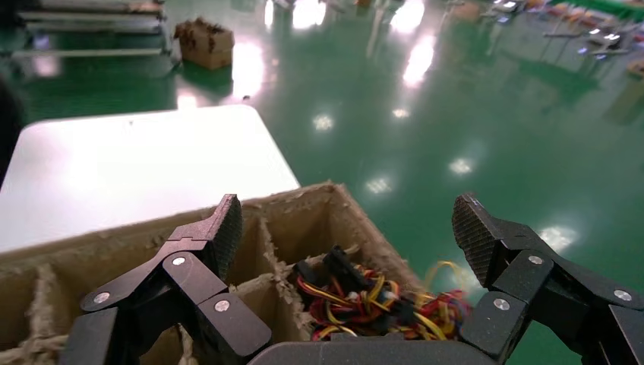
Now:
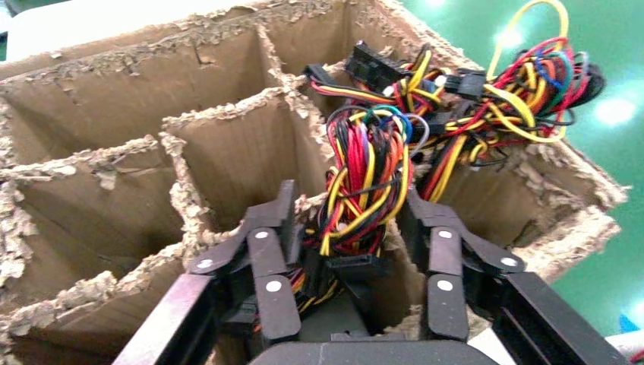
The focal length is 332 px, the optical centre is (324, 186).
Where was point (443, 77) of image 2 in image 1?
[391, 295]
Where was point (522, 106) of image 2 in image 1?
[439, 333]
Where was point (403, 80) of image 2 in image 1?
[364, 293]
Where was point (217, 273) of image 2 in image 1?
on the gripper
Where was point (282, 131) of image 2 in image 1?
[269, 304]
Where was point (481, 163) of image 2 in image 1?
hidden
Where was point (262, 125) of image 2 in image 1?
[254, 301]
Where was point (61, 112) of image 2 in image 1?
[90, 274]
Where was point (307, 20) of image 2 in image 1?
[297, 212]
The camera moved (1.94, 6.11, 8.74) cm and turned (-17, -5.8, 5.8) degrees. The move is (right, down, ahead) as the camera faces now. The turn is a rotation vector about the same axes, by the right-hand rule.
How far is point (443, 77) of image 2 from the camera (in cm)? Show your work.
Match in image 1: (391, 295)
Lens distortion: small
Without the rotation = (391, 295) rotated by (17, 5.8, -5.8) degrees = (429, 186)
Disparity in y = 186 - 77 = 109 px
Pixels from centre = 186 - 186 = 0 px
Depth = (focal length * move down - pixels from centre * move ahead) / disparity = (332 * 6.11 - 0 * 8.74) / 109 = (2028.52 - 0) / 109 = 2028.52 / 109 = 18.6 cm
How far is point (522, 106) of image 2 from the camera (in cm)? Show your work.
Match in image 1: (439, 333)
Lens distortion: small
Without the rotation = (439, 333) rotated by (17, 5.8, -5.8) degrees = (477, 217)
Disparity in y = 217 - 106 = 111 px
Pixels from centre = 217 - 186 = 31 px
Depth = (focal length * move down - pixels from centre * move ahead) / disparity = (332 * 6.11 - 31 * 8.74) / 111 = (2028.52 - 270.94) / 111 = 1757.58 / 111 = 15.8 cm
